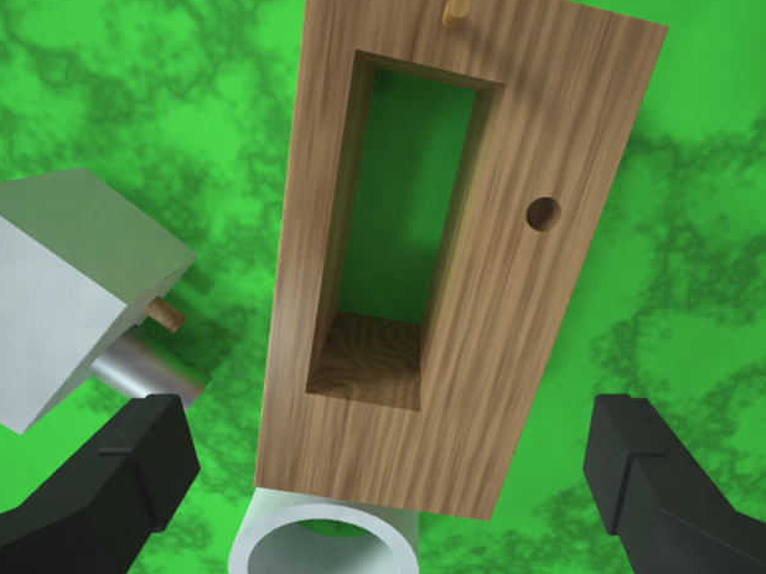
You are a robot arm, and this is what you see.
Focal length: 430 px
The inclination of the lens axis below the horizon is 66°.
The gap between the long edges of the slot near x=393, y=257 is 43 mm.
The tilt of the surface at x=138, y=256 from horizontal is 90°.
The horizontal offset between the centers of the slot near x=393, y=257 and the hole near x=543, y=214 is 49 mm.
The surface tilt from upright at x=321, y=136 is 90°.
